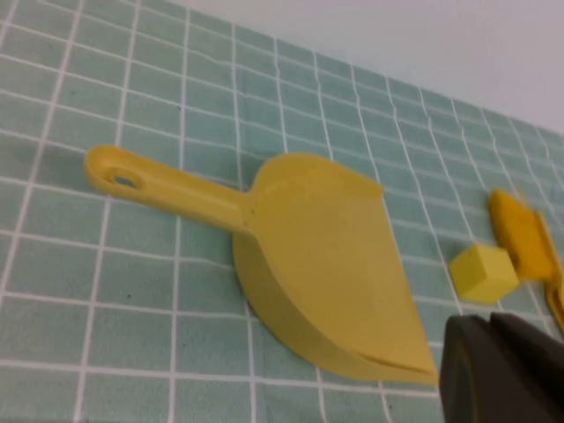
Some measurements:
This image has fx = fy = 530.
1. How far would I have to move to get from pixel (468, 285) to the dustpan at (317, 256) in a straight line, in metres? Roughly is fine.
Approximately 0.14 m.
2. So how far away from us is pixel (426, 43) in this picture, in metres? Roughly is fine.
Approximately 0.62 m.
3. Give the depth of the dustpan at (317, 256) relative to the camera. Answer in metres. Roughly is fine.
Approximately 0.44 m.
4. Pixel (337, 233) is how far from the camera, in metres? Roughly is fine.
Approximately 0.47 m.
